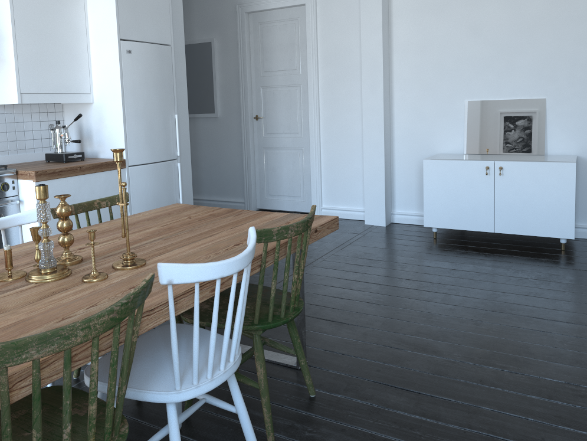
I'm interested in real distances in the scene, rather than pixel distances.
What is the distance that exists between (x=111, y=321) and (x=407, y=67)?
4.51m

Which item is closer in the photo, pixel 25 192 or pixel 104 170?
pixel 25 192

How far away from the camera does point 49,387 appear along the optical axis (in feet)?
5.26

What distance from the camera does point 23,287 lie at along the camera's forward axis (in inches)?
65.3

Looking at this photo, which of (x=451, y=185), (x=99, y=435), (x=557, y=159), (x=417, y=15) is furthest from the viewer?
(x=557, y=159)

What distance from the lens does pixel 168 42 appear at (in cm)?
434

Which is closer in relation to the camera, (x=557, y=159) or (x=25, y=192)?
(x=25, y=192)

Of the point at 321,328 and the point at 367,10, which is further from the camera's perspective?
the point at 367,10

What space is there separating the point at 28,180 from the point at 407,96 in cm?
350

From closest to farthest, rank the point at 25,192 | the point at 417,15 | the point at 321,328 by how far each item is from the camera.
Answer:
the point at 321,328 → the point at 25,192 → the point at 417,15

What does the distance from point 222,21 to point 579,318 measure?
484 cm

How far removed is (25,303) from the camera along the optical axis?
1.52 metres

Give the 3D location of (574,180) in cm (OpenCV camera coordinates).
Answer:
(220, -32, 408)

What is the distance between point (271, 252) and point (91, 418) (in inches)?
35.3

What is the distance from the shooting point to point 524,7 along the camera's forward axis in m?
4.44

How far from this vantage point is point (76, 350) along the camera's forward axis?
1.25 metres

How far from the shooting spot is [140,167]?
165 inches

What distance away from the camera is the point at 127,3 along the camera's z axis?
391 cm

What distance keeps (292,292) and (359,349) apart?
853 millimetres

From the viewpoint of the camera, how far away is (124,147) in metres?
4.05

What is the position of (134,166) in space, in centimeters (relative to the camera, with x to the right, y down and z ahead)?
(-127, -43, 415)

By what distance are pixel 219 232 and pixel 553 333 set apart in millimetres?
1878

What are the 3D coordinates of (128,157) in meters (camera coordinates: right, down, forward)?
(-1.31, -0.50, 4.09)
